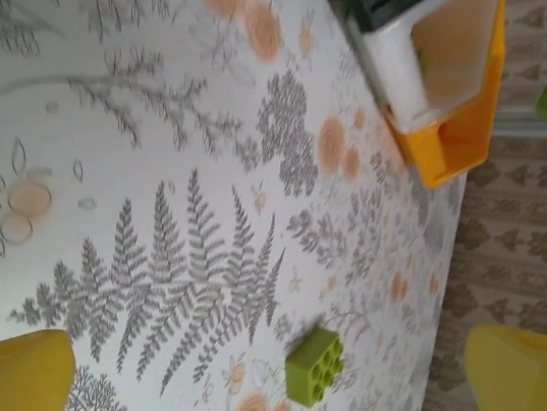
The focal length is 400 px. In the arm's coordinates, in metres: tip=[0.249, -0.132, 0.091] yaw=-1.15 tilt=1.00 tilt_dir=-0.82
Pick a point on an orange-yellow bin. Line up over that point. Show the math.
Orange-yellow bin: pixel (461, 127)
Spot straight below the gripper: (77, 278)
Gap right in the picture ≈ 0.415 m
Gap up in the picture ≈ 0.049 m
Picture right, in the arm's axes = (cos(yaw), sin(yaw)) = (cos(-1.15), sin(-1.15)) = (0.408, -0.913)
Picture up, in the arm's axes = (-sin(yaw), cos(yaw)) = (0.913, 0.408)
Move = gap right × picture right + gap up × picture up = 0.415 × (0.408, -0.913) + 0.049 × (0.913, 0.408) = (0.214, -0.359) m
Goal = tip + move = (0.249, -0.132) + (0.214, -0.359) = (0.463, -0.491) m
Distance to move = √(0.214² + (-0.359)²) = 0.418 m
Lined up already (within 0.02 m)? 0.418 ≥ 0.02, so no
